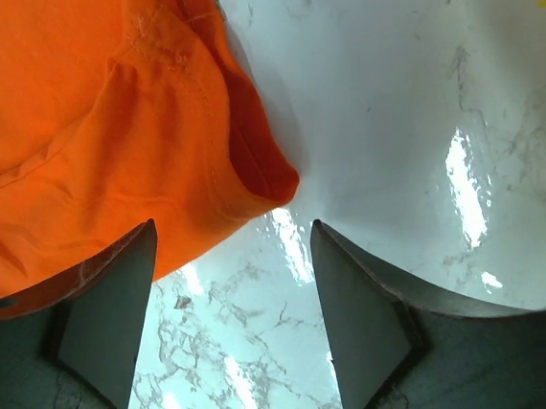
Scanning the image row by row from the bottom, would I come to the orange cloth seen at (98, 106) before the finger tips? no
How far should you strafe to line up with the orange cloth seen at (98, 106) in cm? 5.6 to the left
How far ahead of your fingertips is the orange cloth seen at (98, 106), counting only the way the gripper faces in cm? 4.4
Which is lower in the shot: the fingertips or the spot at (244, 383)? the spot at (244, 383)
